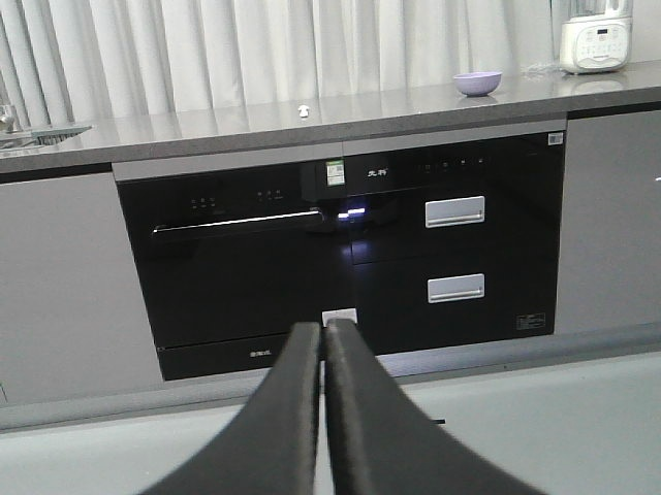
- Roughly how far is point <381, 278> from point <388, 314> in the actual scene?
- 12 cm
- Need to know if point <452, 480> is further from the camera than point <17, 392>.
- no
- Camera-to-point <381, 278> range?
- 146 cm
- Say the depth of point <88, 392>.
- 150 cm
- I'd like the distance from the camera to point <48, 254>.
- 134 cm
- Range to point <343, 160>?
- 133 cm
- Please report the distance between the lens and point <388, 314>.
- 150 cm
